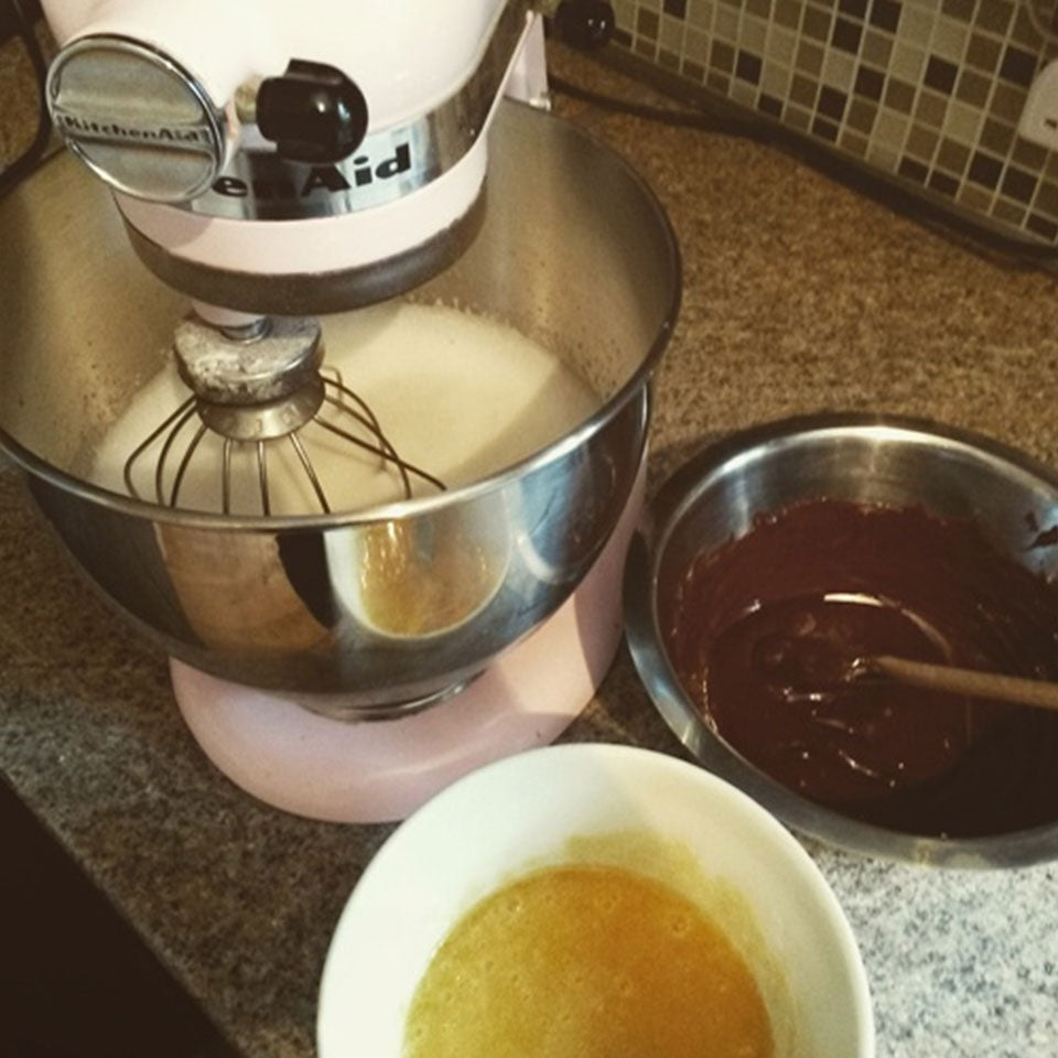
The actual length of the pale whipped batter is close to 0.188 m.
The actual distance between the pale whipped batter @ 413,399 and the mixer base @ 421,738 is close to 0.145 m.
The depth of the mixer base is 0.724 m.
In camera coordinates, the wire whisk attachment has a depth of 0.682 m.
